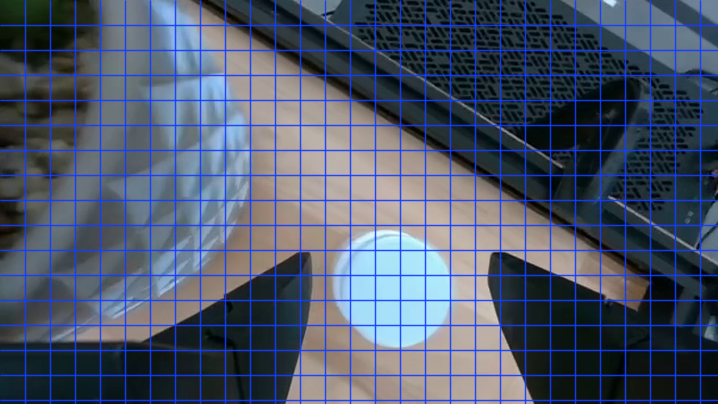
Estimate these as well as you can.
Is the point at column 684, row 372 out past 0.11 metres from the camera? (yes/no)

no

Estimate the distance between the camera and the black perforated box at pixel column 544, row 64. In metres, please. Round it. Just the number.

0.51

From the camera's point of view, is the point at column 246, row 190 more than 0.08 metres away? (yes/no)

yes

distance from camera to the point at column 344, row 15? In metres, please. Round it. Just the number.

0.49

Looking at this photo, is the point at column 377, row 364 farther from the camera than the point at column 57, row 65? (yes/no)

yes

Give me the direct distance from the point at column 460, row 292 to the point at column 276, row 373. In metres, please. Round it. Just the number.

0.13

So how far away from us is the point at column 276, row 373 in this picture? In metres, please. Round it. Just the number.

0.08

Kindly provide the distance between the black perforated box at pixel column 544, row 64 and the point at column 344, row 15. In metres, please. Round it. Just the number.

0.28

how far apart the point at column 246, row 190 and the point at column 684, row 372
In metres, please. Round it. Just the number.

0.16

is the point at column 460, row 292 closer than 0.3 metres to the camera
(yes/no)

yes

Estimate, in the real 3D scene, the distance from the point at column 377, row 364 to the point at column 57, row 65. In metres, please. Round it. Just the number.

0.17

